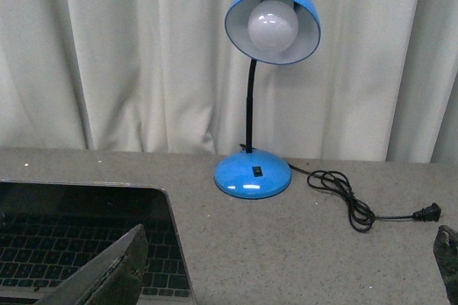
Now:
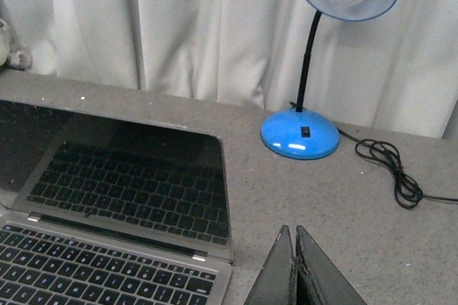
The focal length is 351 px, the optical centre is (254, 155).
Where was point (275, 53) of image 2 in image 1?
[220, 99]
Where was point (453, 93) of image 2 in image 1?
[387, 118]
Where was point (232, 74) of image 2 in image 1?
[179, 123]
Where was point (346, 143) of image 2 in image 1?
[298, 177]
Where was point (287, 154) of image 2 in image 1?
[242, 195]
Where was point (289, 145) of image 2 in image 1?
[243, 187]
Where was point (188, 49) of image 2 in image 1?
[133, 104]
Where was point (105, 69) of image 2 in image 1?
[49, 133]
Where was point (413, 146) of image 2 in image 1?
[361, 172]
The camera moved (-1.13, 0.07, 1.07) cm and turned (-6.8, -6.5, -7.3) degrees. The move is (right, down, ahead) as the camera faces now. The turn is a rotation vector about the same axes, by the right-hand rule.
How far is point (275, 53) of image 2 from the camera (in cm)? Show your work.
Match in image 1: (220, 99)
Lens distortion: small
Without the rotation = (220, 99) rotated by (6.8, 6.5, 7.3) degrees = (270, 54)
Disparity in x = 270 − 275 = -5 px, too small to triangulate
Estimated depth ≈ 63.7 cm
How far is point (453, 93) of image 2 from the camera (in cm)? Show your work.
Match in image 1: (387, 118)
Lens distortion: small
Without the rotation = (387, 118) rotated by (6.8, 6.5, 7.3) degrees = (444, 93)
Disparity in x = 444 − 453 = -9 px, too small to triangulate
Estimated depth ≈ 59.3 cm
